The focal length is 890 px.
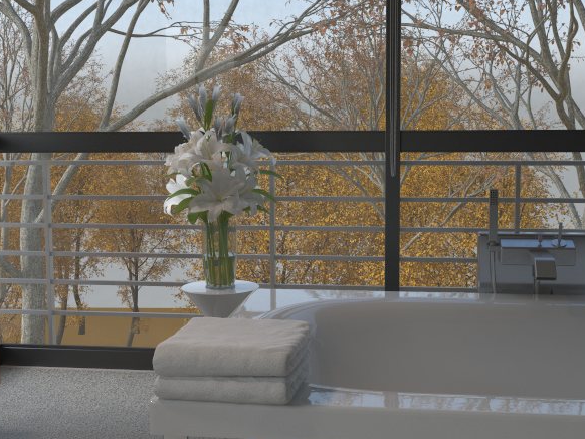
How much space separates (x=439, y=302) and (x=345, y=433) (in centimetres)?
120

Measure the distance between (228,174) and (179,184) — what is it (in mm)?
262

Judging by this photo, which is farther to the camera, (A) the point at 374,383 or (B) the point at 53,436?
(B) the point at 53,436

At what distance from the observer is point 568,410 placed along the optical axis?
194 centimetres

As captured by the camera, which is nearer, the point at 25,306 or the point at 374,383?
the point at 374,383

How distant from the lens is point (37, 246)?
17134 millimetres

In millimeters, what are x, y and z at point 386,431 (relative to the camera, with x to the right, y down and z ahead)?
(207, 466, 1962)

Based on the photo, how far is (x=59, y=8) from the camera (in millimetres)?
17695

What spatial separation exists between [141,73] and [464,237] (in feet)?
98.0

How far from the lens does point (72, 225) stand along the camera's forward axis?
331 inches

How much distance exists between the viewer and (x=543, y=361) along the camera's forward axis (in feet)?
9.78

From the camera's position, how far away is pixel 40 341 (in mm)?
16714

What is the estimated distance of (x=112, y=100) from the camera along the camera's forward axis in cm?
1649

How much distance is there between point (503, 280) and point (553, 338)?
0.33m

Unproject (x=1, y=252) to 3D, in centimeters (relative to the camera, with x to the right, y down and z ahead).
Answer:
(-280, 32, 857)

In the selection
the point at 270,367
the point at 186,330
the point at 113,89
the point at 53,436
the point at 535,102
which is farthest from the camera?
the point at 113,89

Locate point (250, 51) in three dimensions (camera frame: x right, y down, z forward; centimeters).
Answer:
(-71, -284, 1507)

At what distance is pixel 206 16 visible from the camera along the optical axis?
15.3 m

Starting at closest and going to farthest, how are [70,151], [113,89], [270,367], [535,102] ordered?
[270,367] → [70,151] → [535,102] → [113,89]

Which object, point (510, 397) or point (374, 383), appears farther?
point (374, 383)

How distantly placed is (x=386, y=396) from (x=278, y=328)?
1.01 feet

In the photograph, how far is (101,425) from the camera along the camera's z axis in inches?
131

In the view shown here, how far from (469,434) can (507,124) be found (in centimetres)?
1722
